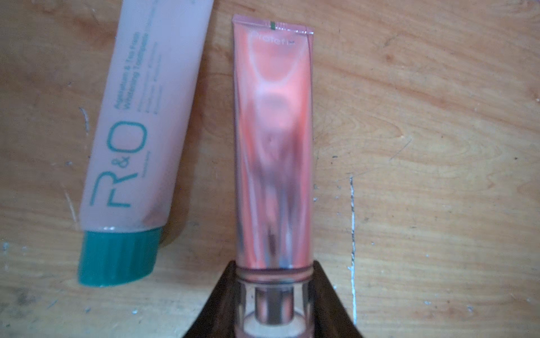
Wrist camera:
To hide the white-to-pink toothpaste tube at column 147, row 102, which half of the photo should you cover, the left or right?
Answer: left
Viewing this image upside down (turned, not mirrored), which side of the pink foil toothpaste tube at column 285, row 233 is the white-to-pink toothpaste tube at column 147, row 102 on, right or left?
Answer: right
